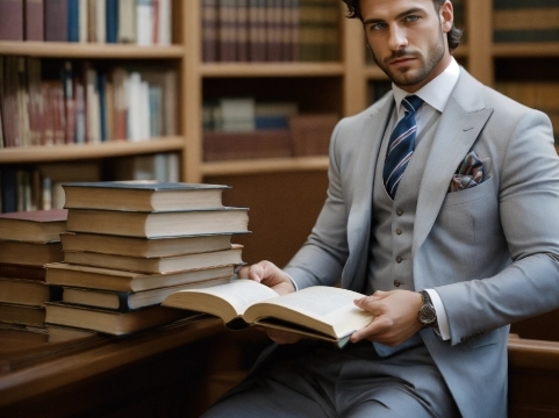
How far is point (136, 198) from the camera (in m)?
1.49
